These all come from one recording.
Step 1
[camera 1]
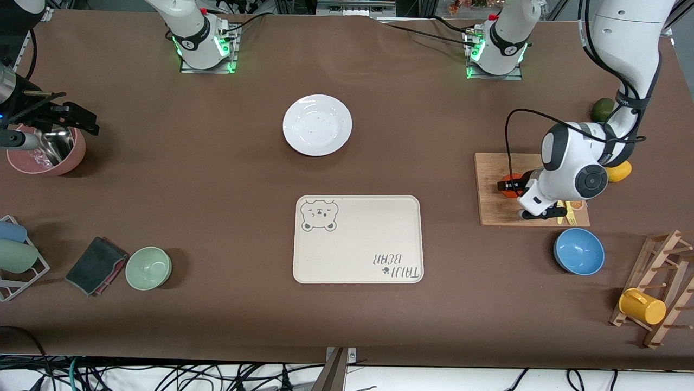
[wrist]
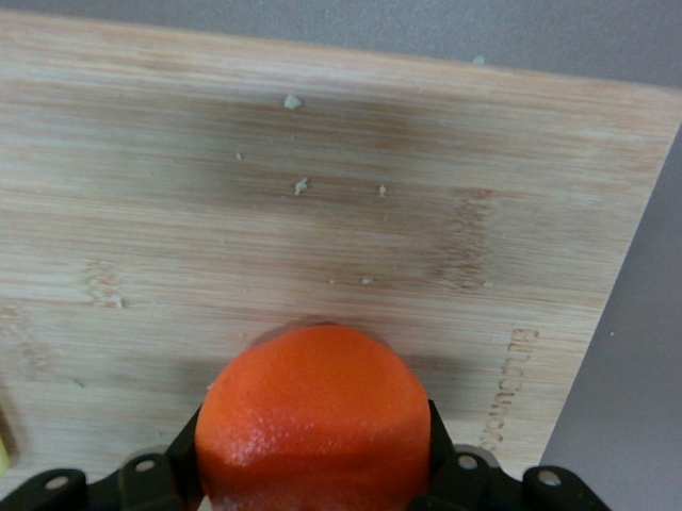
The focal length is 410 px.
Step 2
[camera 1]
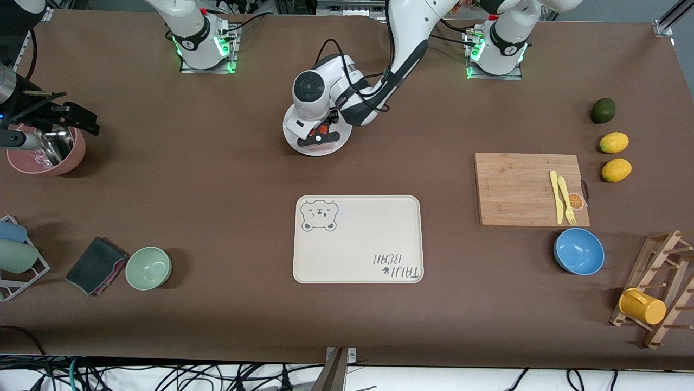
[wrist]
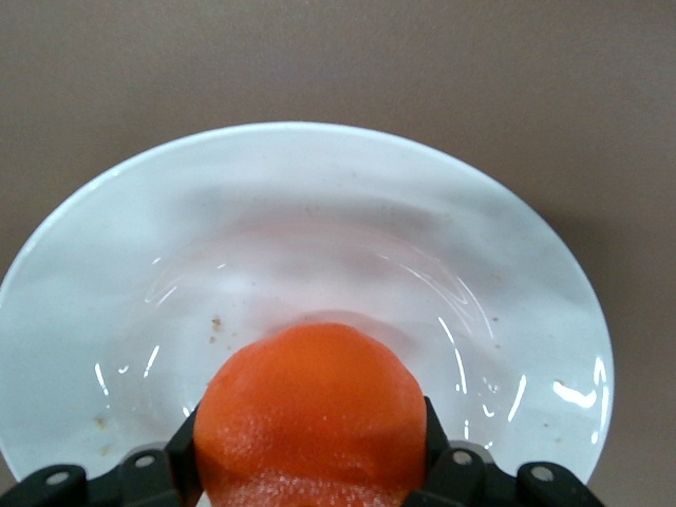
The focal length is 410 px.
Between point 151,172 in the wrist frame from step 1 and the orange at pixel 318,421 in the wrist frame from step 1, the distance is 89 millimeters.
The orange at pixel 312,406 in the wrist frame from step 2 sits 112 millimeters from the camera.
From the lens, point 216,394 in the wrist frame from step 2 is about 120 millimeters away.
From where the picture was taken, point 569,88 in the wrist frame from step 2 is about 140 millimeters away.
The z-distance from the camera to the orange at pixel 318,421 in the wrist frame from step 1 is 109 millimeters.
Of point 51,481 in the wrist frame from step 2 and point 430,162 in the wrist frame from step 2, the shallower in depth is point 51,481 in the wrist frame from step 2.
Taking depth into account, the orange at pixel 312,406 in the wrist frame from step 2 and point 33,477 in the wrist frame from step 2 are 71 millimeters apart.
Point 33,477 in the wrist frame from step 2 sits 102 millimeters from the camera.
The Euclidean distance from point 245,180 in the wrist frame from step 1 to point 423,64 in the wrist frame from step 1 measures 62 millimeters.
